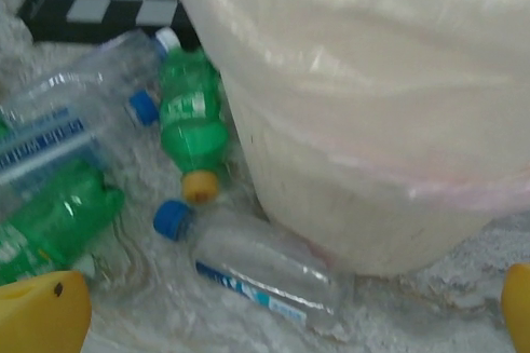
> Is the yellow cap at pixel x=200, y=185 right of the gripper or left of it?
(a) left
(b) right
a
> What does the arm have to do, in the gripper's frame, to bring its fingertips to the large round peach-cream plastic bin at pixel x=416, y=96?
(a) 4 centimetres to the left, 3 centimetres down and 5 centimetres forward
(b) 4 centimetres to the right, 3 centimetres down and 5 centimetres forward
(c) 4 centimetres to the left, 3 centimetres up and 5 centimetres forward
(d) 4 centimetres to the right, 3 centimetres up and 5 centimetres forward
d
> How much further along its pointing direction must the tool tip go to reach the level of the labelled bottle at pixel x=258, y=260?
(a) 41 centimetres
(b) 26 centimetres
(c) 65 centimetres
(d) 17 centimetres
d
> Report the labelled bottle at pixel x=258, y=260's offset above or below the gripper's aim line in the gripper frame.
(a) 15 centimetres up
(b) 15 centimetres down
b
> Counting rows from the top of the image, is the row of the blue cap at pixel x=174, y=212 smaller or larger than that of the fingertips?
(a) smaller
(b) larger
a
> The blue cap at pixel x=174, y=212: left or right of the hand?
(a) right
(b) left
b
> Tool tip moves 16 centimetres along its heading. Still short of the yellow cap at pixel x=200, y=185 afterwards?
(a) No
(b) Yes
b
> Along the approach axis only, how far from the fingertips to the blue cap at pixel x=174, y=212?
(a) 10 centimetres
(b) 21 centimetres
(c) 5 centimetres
b
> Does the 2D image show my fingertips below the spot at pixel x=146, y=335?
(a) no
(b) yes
a
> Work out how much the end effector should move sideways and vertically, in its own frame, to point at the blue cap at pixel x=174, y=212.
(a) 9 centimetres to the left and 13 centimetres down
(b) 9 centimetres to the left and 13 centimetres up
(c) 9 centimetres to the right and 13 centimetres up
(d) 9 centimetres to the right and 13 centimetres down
a
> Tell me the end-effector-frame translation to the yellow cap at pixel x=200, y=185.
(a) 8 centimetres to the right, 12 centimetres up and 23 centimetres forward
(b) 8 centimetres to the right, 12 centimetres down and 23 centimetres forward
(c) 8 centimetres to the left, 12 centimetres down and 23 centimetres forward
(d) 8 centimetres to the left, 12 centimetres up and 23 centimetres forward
c
